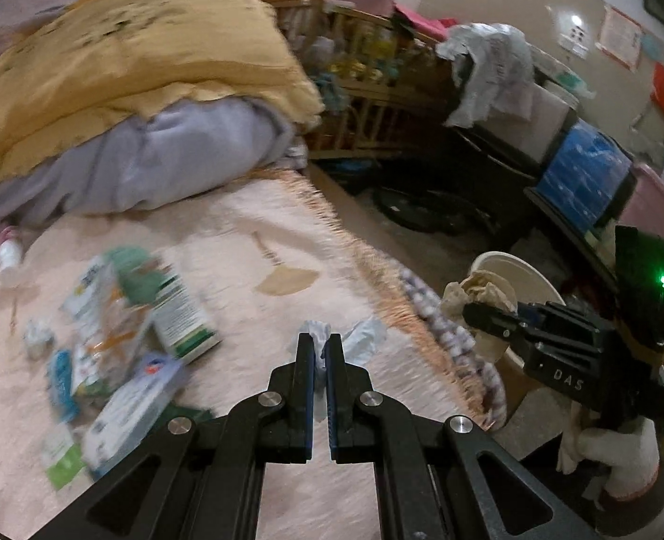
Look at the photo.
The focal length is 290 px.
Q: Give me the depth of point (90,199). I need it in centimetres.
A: 29.9 centimetres.
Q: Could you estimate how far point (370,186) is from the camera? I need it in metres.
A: 1.346 metres.
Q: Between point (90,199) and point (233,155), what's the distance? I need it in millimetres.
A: 225 millimetres.
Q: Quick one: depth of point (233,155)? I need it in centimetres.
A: 35.9 centimetres.
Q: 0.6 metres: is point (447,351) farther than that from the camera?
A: Nope.
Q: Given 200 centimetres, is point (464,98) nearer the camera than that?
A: Yep.
